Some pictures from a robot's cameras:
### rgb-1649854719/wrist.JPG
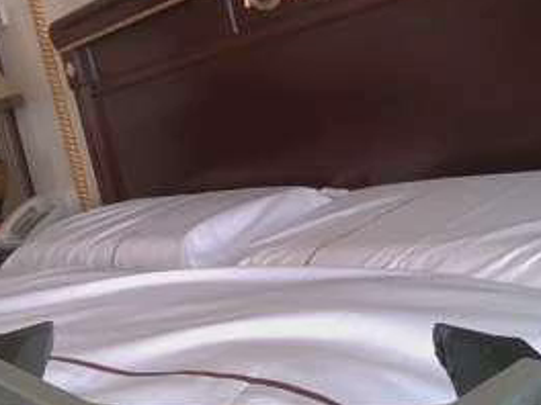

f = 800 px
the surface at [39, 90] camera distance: 2.45 meters.
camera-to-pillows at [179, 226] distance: 1.44 meters.
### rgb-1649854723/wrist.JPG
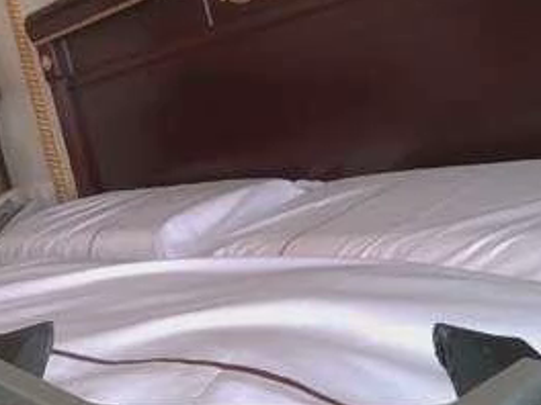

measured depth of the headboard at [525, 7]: 1.15 meters.
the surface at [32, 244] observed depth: 1.64 meters.
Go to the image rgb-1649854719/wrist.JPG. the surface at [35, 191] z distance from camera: 2.67 meters.
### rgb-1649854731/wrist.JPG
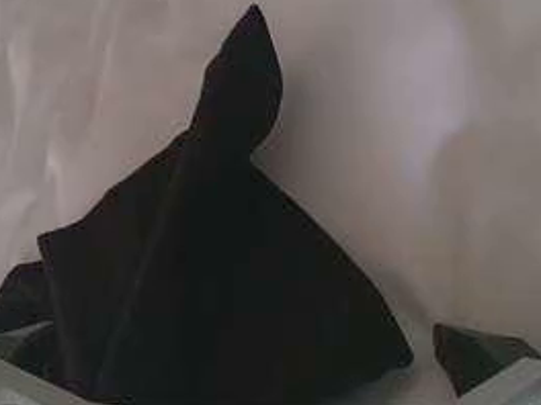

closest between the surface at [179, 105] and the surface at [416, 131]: The surface at [416, 131].
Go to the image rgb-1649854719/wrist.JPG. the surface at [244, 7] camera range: 1.59 meters.
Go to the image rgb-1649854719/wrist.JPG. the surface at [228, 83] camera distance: 1.69 meters.
